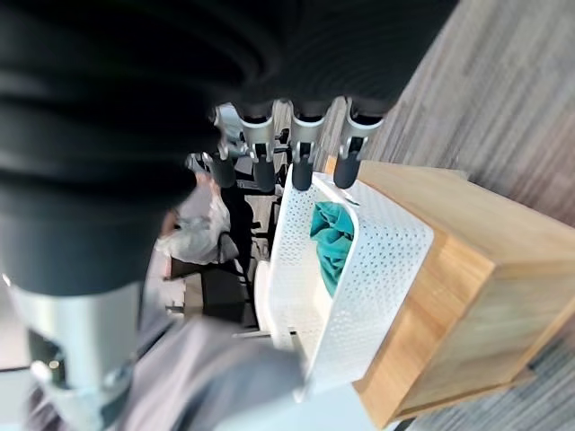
The spot at pixel column 561, row 285 appears at a camera distance of 37.2 centimeters.
A straight line from the spot at pixel column 148, row 204 to the spot at pixel column 561, row 285 would be 51.7 centimeters long.
The spot at pixel column 343, row 52 has a depth from the camera of 7.3 centimeters.
